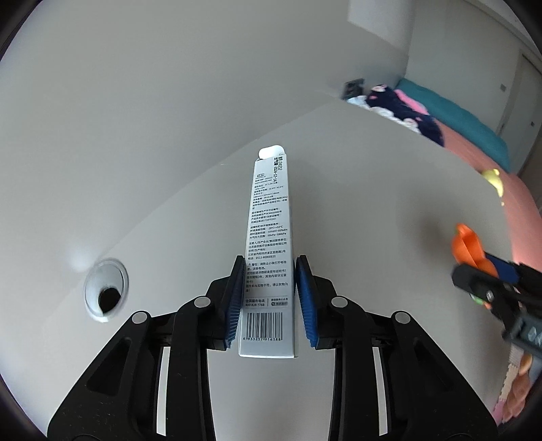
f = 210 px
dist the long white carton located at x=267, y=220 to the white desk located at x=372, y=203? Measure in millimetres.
Around 169 mm, point to point.
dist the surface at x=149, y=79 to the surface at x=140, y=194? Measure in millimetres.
Around 140 mm, point to point.
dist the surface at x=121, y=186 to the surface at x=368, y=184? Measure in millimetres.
Around 313 mm, point to point.
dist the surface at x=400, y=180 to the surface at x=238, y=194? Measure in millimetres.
Around 238 mm, point to point.
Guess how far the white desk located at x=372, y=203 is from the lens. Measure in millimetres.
Approximately 239 mm.
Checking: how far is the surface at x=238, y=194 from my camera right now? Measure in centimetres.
Estimated at 24.1 cm.
